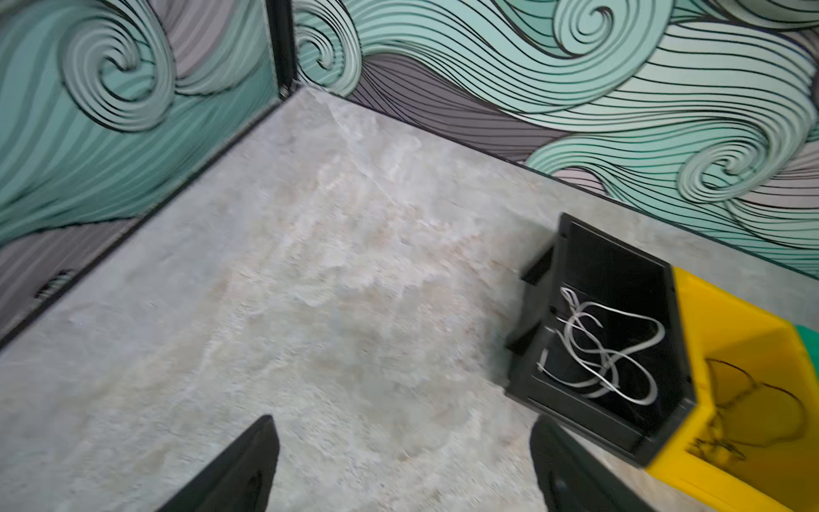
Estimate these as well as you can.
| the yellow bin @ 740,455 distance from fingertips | 38 centimeters |
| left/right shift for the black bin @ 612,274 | 24 centimeters to the right |
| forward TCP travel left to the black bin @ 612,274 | 21 centimeters |
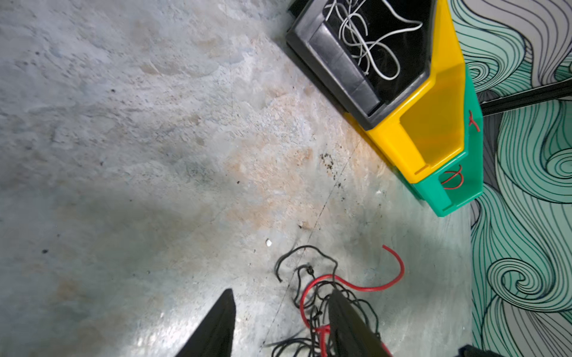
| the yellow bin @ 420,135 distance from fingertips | 30 centimeters |
